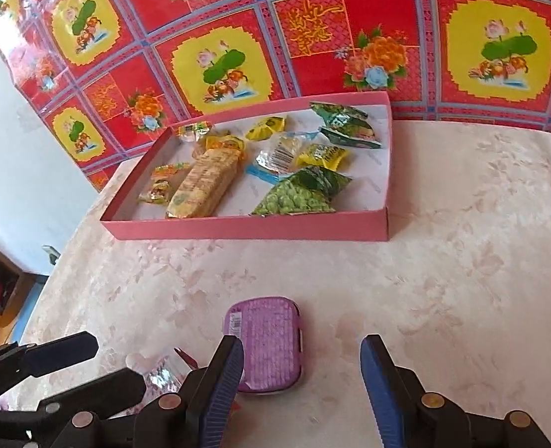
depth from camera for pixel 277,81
308mm
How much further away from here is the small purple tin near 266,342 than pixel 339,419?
27mm
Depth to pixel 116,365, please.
203mm
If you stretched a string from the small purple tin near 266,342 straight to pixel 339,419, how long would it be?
60mm
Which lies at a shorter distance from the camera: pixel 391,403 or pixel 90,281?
pixel 391,403
